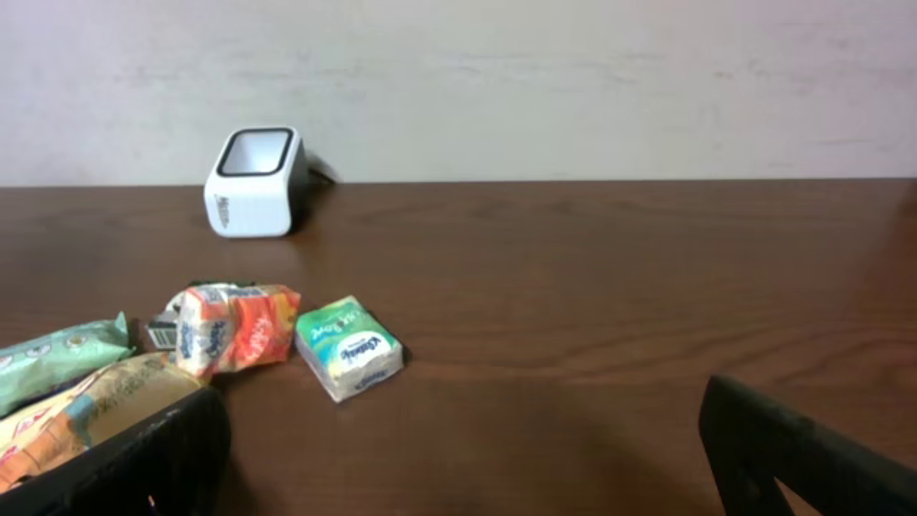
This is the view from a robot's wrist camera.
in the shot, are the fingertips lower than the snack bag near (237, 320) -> Yes.
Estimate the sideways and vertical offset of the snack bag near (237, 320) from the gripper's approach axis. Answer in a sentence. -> You'd move 146 mm left and 96 mm down.
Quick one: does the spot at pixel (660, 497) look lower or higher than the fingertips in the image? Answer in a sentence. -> The spot at pixel (660, 497) is lower in the image.
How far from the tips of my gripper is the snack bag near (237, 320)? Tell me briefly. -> Approximately 258 mm.
